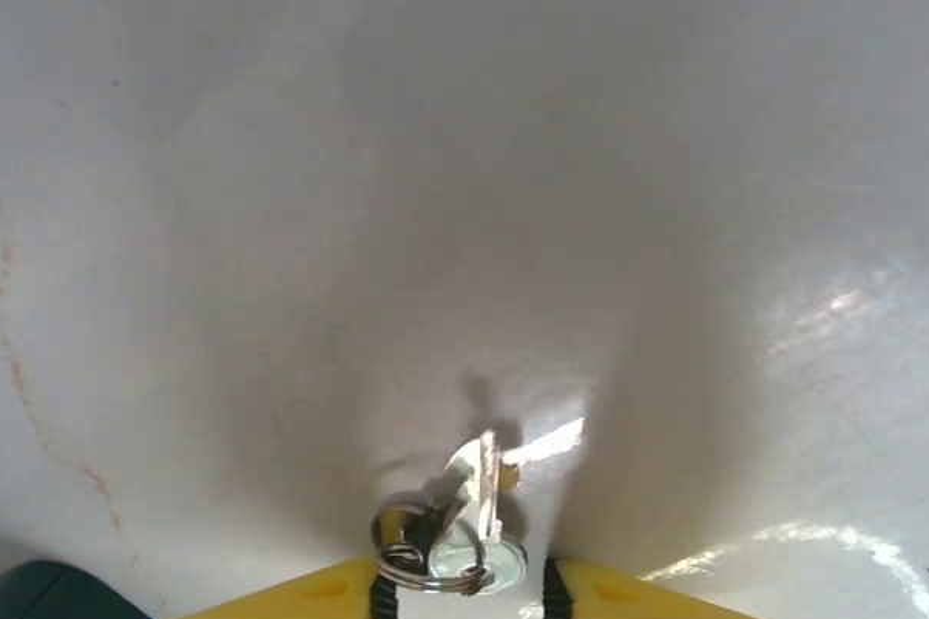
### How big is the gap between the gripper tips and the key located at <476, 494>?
0.8 in

